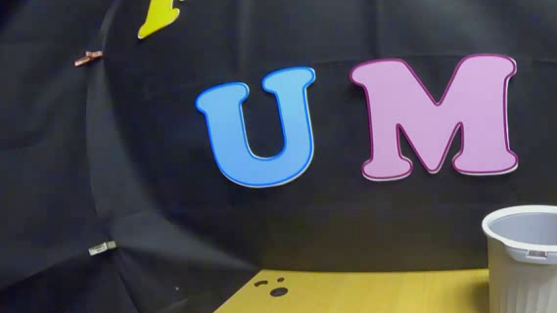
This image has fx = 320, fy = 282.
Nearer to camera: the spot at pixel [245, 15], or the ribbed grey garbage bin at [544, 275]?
The ribbed grey garbage bin at [544, 275]

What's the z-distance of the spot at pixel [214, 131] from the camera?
~62.3 centimeters

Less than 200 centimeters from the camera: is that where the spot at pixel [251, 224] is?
Yes

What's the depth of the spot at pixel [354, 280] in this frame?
~58.0 centimeters

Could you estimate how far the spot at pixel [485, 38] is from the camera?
~38.6 centimeters

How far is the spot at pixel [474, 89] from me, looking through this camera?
~41.2 centimeters

